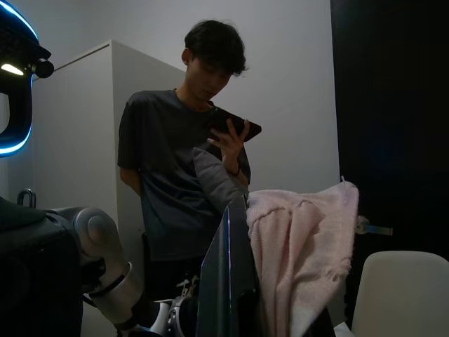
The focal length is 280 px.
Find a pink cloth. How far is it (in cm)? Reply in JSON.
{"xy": [302, 233], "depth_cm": 7.8}
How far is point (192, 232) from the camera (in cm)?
93.0
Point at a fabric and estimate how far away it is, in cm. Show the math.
Pixel: (161, 130)
Opposite edges: (169, 90), (169, 260)
Size in pixels = 260 − 90 = 170 px
True size ≈ 57.1 cm
Depth = focal length × true size ÷ size in pixels = 280 × 57.1 ÷ 170 = 94.0 cm
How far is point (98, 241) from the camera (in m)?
0.31
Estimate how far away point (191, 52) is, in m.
0.88
